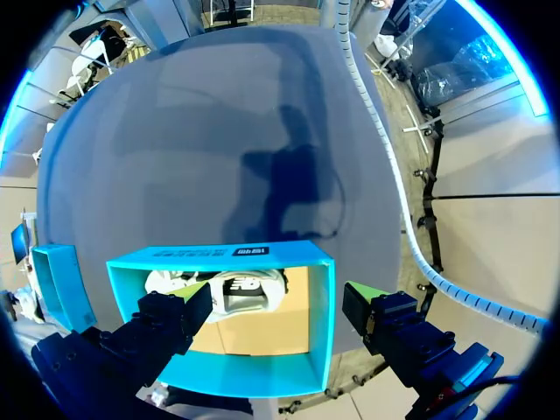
- Measure the point at [238, 286] to the white sneaker located at [236, 289], straight line. Use cm. Number only.
= 0.7
- How far away does the point at [137, 285] sit from the point where this was shot, in cm? Number only.
= 28.1
- How far is it from the point at [287, 319] over to the point at [293, 245], in cm? Number only.
= 18.6
- How far away does the white sneaker located at [236, 289] sit from the point where this was shot, in cm? Number only.
= 31.5
